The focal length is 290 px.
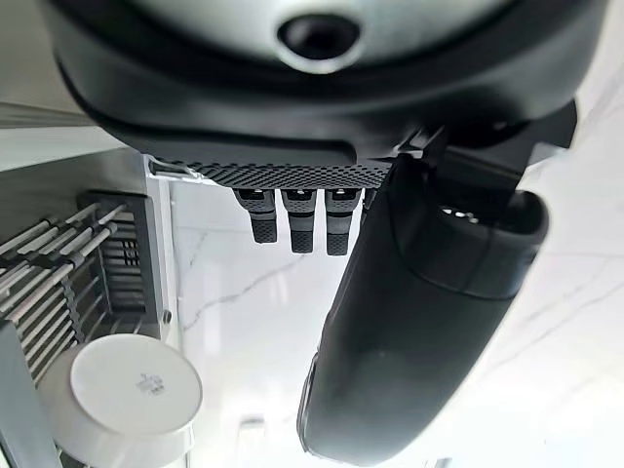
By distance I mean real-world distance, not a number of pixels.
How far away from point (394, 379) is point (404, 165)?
0.174 ft

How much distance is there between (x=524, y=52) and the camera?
4.7cm

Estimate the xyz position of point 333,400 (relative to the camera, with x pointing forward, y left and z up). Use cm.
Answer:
(8.2, -0.2, -4.3)

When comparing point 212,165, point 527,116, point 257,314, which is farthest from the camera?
point 257,314

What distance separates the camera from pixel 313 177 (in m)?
0.10

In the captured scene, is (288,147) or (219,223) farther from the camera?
(219,223)

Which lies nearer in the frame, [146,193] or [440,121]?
[440,121]

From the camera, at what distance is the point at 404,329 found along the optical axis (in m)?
0.07

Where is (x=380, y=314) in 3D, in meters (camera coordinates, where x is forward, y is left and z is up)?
(0.070, -0.013, -0.016)

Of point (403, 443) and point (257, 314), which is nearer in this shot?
point (403, 443)

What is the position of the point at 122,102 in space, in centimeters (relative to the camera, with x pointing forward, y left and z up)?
(5.6, 3.8, 2.7)

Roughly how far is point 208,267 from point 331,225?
1.717ft

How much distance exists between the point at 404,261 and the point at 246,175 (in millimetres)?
58

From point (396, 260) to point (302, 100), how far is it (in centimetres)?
3.7

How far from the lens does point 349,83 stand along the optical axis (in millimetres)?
53

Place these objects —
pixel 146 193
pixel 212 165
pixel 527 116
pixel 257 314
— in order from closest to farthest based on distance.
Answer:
pixel 527 116 < pixel 212 165 < pixel 146 193 < pixel 257 314

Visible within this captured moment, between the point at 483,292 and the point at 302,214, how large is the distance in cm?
12.7

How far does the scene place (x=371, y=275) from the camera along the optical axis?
6.9cm

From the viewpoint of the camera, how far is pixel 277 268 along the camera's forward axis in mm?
681

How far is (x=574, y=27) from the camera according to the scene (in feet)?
0.15

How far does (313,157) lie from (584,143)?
80.6cm

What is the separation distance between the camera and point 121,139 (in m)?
0.07

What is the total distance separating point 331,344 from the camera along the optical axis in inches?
3.26
